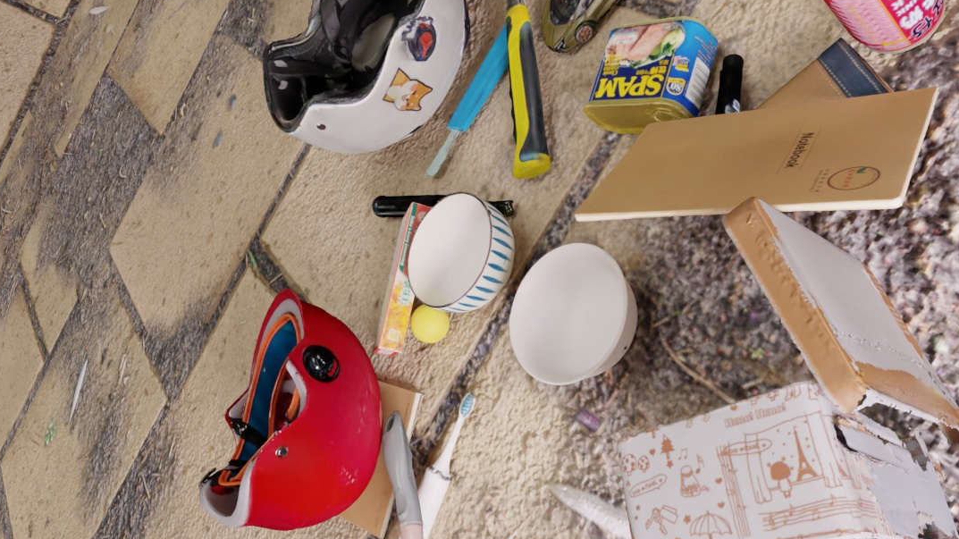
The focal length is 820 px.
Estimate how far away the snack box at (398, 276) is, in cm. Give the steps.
Edge pixels: (419, 203), (387, 356)
Real size ~ 16.6 cm
Apparent size = sqrt((419 - 387)**2 + (356 - 203)**2) = 156 px
Distance = focal length * real size / apparent size = 820 * 16.6 / 156 = 87.3 cm
